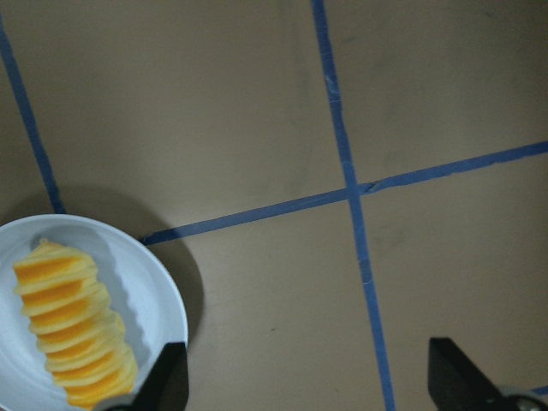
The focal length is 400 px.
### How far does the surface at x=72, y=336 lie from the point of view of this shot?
Around 313mm.

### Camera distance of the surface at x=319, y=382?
Around 384mm.

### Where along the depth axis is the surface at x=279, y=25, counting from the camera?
Around 309mm.

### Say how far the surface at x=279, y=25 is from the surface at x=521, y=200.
Around 254mm.

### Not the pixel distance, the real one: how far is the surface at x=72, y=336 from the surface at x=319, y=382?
Around 225mm.

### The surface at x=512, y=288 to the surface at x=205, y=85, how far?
Around 327mm.

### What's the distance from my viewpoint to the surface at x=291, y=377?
Around 382mm.

